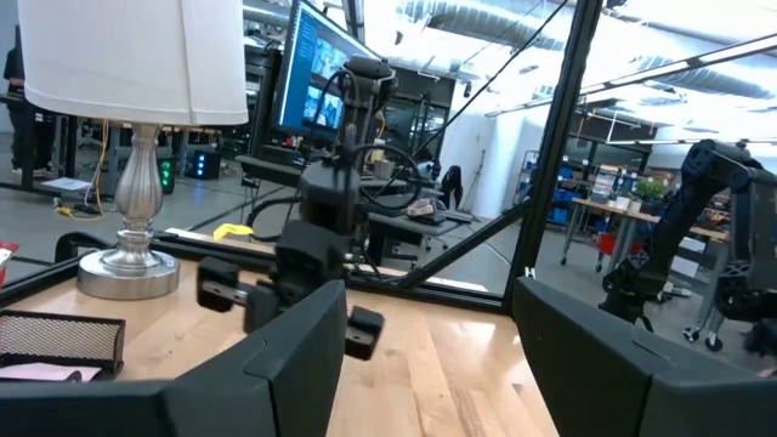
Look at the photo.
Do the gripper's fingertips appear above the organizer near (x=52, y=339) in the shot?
Yes.
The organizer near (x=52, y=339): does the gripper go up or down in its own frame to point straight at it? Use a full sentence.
To aim directly at the organizer near (x=52, y=339), the end effector must shift, in its own frame, down.
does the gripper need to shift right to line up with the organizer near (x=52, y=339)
No
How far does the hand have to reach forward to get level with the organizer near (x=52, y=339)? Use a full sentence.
The forward distance from the fingertips along the gripper's pointing direction to the organizer near (x=52, y=339) is 20.9 centimeters.
